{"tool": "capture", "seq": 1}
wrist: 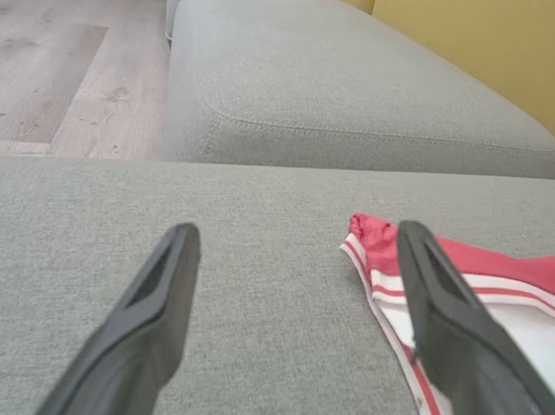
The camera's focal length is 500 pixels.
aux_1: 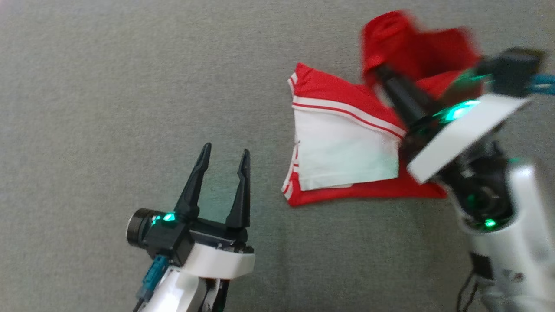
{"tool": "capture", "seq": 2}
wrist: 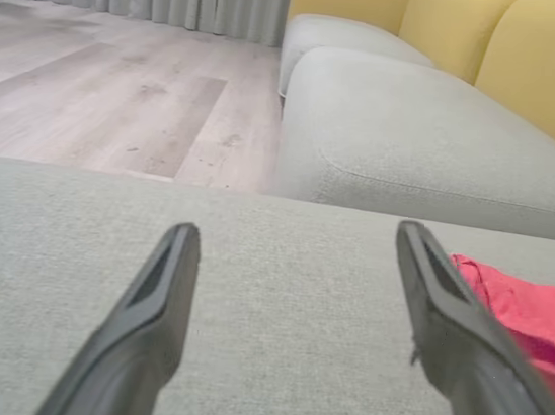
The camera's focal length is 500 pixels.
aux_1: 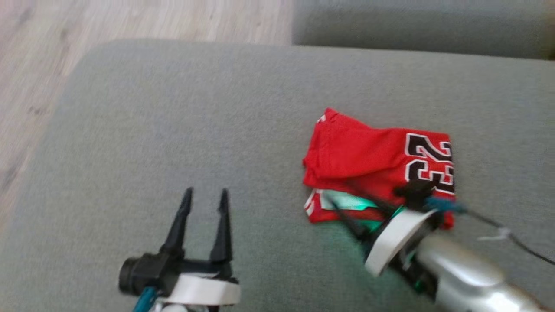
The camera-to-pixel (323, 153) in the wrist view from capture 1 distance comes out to fifty-eight centimetres.
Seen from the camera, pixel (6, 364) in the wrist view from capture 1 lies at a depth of eighteen centimetres.
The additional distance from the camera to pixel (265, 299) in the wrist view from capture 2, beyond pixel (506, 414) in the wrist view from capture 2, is twenty-three centimetres.
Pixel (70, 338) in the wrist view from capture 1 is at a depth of twenty centimetres.
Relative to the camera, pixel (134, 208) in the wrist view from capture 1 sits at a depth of twenty-nine centimetres.
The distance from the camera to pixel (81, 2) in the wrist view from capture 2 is three hundred forty-five centimetres.
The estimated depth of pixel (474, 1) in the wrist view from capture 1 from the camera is one hundred centimetres.
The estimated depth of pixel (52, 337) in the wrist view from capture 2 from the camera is twenty-four centimetres.
